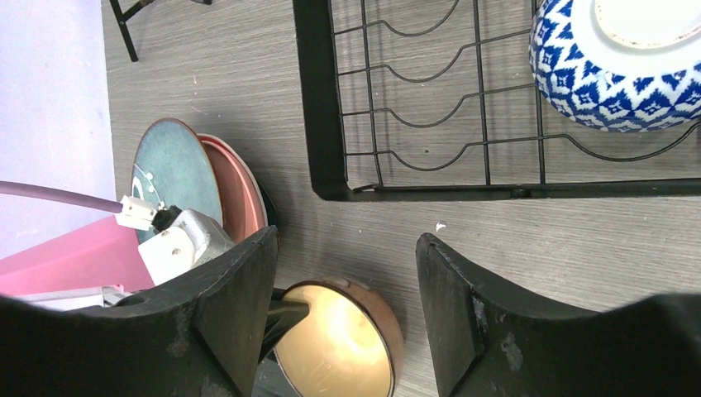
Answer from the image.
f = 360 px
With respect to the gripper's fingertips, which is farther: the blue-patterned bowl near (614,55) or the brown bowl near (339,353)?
The brown bowl

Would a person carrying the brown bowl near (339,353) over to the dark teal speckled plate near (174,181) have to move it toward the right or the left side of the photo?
Left

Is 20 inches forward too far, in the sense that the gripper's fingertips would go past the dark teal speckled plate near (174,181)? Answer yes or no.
Yes

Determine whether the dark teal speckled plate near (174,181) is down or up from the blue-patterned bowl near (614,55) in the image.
Down

